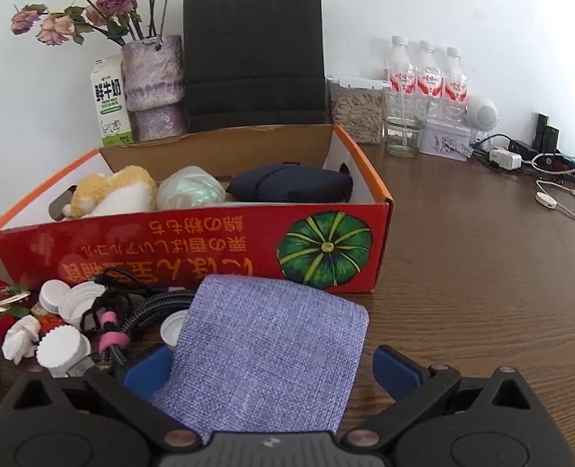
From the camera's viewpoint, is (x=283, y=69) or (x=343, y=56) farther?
(x=343, y=56)

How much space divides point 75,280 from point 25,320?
56mm

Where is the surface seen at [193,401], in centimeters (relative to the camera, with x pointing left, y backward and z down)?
(4.4, -12.4, 7.7)

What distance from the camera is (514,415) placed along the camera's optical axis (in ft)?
0.161

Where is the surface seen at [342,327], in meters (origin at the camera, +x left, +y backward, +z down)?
(-0.031, -0.162, 0.051)

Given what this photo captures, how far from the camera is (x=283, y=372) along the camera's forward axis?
141 millimetres

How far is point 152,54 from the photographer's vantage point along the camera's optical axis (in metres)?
0.474

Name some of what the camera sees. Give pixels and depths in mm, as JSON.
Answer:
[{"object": "yellow-and-white plush toy", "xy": [114, 193], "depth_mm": 266}, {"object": "lilac woven drawstring pouch", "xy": [277, 348], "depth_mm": 149}, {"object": "dark navy fabric case", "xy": [289, 185], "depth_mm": 265}]

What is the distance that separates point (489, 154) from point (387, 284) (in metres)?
0.500

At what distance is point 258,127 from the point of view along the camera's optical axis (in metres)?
0.370

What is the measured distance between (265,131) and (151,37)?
0.346m

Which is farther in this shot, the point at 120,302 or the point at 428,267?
the point at 428,267

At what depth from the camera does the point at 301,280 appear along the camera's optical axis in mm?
204

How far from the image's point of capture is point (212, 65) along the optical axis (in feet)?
1.635

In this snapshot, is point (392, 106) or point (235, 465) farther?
point (392, 106)

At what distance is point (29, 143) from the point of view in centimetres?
67.4

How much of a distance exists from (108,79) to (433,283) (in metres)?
0.677

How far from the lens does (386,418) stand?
6.0 centimetres
